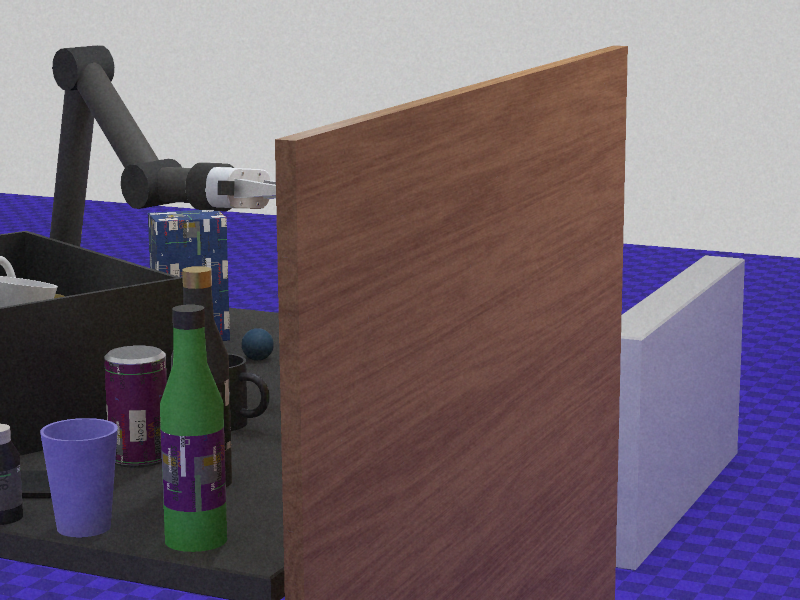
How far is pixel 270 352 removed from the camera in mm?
2370

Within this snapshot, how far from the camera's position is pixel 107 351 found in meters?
2.043

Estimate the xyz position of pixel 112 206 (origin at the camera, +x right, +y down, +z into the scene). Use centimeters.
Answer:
(-117.6, -38.2, 734.2)

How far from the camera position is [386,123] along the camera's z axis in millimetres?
1687

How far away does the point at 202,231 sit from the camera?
2.437 meters

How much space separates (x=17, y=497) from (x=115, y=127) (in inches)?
25.03

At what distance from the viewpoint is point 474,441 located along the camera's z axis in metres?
1.970

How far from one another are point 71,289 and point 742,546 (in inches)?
70.13

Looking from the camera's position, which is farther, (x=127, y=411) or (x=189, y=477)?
(x=127, y=411)

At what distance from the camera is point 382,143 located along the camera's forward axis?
1.683 m

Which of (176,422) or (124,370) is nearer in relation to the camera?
(176,422)

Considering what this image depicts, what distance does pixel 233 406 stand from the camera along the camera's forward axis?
2073mm

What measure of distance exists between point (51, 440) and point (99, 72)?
0.755 metres

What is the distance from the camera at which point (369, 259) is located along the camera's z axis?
1680 millimetres

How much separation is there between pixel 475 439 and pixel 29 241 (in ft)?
2.387

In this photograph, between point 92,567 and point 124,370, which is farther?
point 124,370

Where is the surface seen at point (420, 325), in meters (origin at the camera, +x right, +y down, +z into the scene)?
(0.021, 0.026, 1.805)
